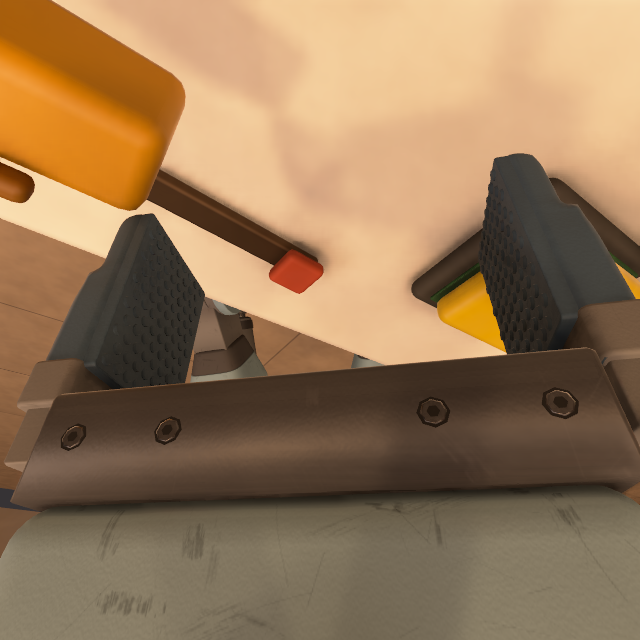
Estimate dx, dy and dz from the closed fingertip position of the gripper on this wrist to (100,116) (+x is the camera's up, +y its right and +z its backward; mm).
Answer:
(21, -52, 34)

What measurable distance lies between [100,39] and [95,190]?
0.037m

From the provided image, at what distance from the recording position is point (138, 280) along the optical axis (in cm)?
10.9

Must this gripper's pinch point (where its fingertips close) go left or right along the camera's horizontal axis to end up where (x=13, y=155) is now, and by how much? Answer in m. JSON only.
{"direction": "left", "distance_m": 0.077}

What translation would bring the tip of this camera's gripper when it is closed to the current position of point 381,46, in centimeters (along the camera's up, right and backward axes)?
(8.8, 2.4, -4.4)

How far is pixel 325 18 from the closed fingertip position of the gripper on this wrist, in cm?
10.1

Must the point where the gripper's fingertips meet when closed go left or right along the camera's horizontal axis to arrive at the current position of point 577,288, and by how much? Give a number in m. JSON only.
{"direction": "right", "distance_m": 0.047}

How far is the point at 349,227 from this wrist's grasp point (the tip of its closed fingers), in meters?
0.127

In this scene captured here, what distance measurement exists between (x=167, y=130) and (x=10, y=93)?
32 millimetres

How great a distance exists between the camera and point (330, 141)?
0.206m

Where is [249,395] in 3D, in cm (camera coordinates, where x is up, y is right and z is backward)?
(-1.3, -1.2, -7.0)

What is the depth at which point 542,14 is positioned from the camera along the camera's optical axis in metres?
0.163

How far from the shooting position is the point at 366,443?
0.061 metres

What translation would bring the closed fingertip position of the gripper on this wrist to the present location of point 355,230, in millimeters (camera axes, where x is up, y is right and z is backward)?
(29, 20, -124)

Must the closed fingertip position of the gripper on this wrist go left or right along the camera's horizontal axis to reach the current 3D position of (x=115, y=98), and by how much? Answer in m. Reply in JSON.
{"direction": "left", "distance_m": 0.049}

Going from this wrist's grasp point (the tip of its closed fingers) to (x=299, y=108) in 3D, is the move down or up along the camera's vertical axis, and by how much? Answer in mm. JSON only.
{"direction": "up", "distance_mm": 73}

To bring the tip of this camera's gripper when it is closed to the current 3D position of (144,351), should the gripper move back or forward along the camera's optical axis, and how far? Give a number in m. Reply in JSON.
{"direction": "back", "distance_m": 0.020}

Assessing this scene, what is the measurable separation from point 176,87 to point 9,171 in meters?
0.047

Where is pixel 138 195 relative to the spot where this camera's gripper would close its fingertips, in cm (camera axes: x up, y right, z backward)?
(0.8, -5.1, 1.6)

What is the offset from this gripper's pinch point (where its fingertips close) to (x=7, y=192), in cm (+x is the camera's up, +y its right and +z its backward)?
(0.5, -7.8, 2.7)
